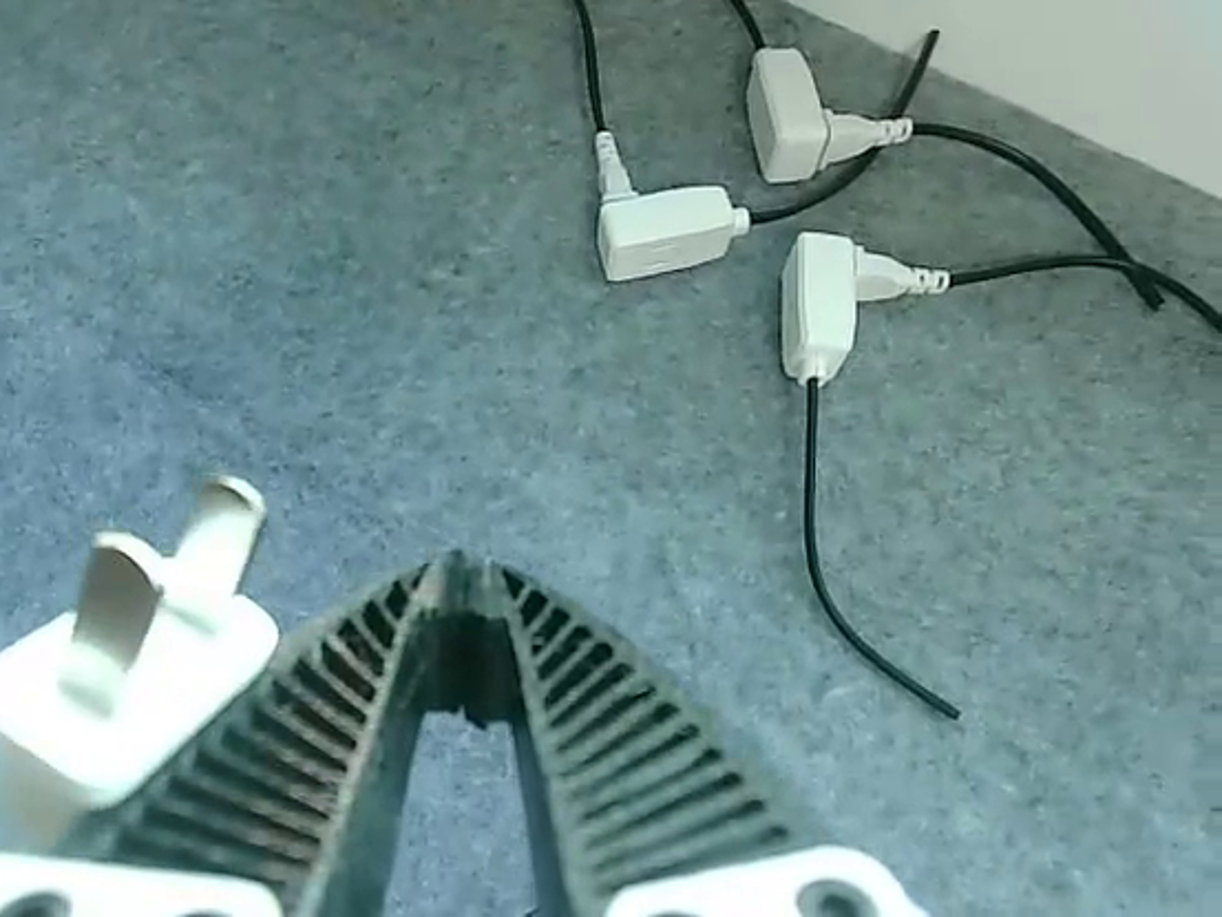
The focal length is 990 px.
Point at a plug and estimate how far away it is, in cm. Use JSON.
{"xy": [803, 138], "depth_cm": 39.2}
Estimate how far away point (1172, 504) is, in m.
0.354
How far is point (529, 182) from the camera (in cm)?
41.6
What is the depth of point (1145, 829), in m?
0.313
